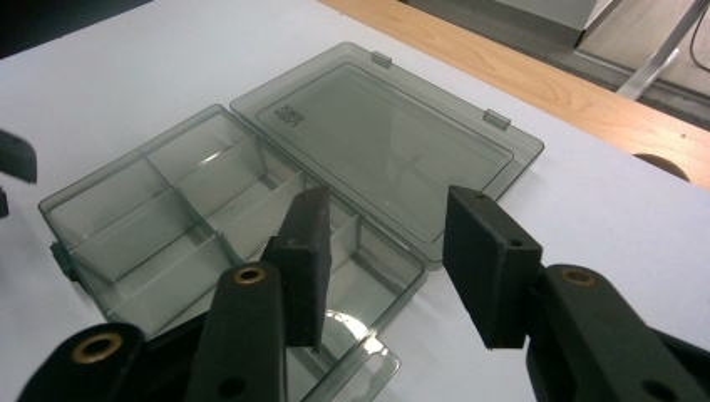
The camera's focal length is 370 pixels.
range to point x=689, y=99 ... 1343 mm
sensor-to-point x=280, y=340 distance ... 55 mm
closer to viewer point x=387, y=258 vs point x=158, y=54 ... point x=387, y=258
